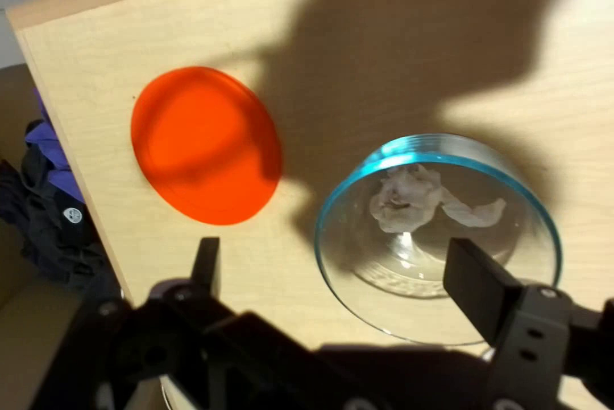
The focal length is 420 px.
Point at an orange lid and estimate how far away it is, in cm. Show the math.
Position in the image: (206, 144)
Endpoints: (147, 85), (266, 203)
Size in the image = sqrt((266 - 147)**2 + (203 - 85)**2) = 168 px
True size ~ 15.2 cm
Distance from the camera = focal length * true size / size in the image = 420 * 15.2 / 168 = 38.0 cm
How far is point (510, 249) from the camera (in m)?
0.32
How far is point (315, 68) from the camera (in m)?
0.32
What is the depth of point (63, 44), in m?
0.40
